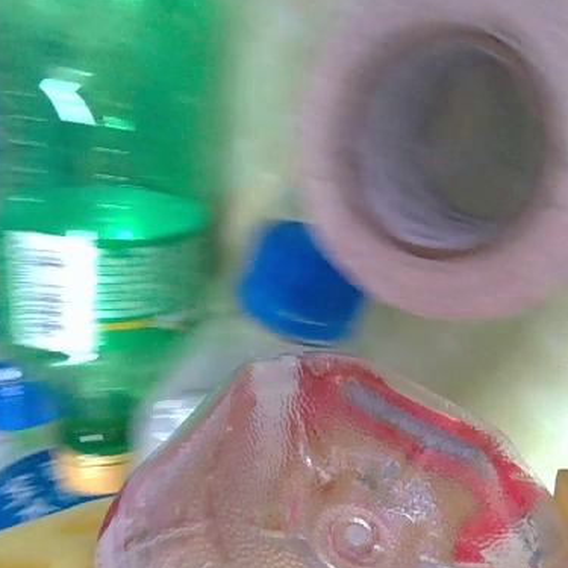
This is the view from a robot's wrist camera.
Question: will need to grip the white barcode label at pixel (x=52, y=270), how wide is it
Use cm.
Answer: 2.3 cm.

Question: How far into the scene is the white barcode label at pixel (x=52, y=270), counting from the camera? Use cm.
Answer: 14.6 cm.

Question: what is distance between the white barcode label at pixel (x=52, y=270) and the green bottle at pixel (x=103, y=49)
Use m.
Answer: 0.055 m.

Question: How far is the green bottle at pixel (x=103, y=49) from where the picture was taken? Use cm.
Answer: 13.6 cm.

